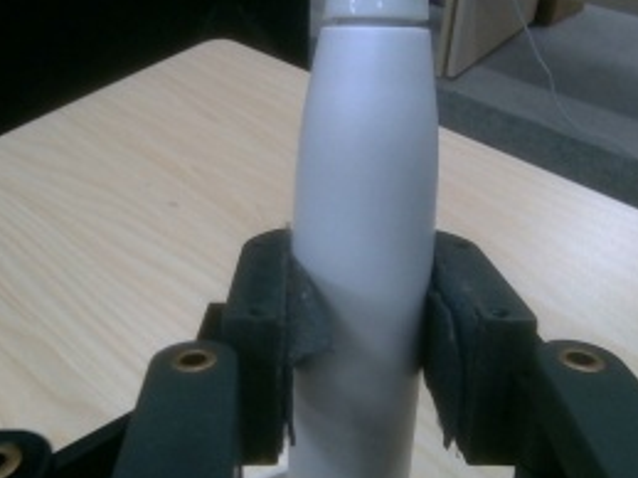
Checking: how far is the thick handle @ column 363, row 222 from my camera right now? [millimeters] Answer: Around 80 millimeters
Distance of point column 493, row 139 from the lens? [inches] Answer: Around 54.4 inches
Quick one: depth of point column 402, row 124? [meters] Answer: Around 0.079 meters
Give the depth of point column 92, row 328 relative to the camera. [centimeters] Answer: Around 30.5 centimeters
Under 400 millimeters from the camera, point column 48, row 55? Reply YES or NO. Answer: NO
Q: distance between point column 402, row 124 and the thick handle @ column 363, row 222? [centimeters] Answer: Around 1.6 centimeters
